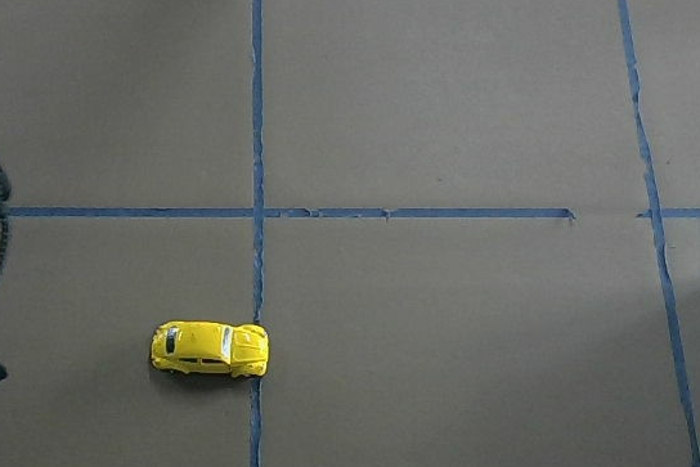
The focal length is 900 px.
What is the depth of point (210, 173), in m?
0.915
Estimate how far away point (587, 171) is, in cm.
91.9
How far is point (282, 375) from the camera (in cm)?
83.5
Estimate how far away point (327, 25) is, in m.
0.979
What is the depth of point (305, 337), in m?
0.853
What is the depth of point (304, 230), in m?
0.892
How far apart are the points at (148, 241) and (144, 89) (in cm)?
17.5
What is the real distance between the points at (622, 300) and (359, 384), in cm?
26.8
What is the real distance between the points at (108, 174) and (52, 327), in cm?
16.9
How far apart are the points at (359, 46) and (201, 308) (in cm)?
34.8
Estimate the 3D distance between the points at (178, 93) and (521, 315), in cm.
41.9
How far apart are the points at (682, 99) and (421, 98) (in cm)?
27.4
